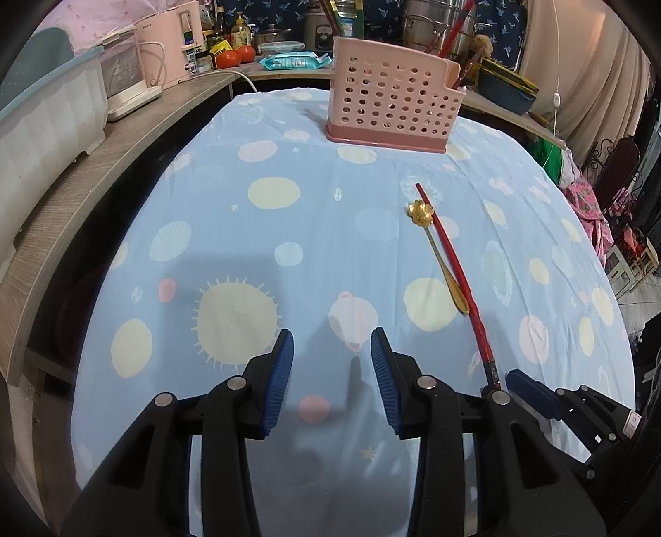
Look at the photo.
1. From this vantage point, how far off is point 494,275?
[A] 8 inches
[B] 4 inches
A
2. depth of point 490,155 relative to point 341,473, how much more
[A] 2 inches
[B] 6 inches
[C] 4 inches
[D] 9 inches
D
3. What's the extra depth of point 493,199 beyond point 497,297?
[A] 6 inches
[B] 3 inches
B
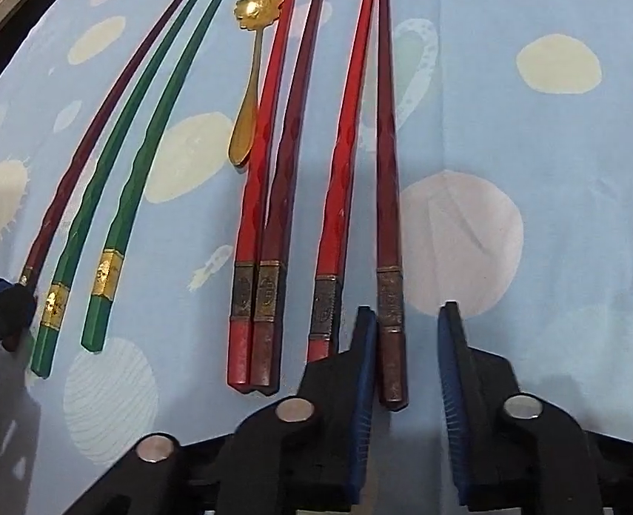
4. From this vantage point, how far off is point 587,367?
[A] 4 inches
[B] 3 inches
A
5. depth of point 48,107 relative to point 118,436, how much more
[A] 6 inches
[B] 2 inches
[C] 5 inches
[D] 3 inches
C
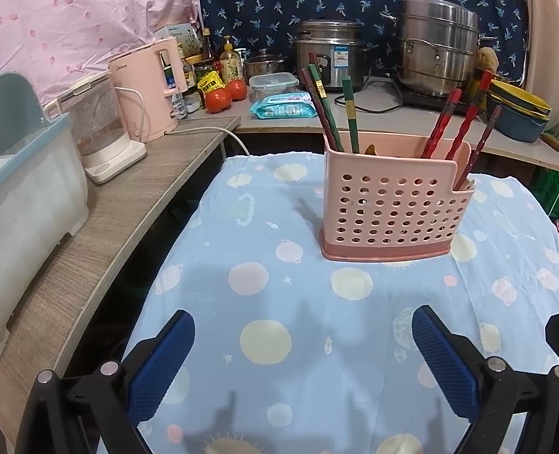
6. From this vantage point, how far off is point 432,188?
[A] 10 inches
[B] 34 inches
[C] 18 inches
A
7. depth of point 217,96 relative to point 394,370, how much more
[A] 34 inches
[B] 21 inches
B
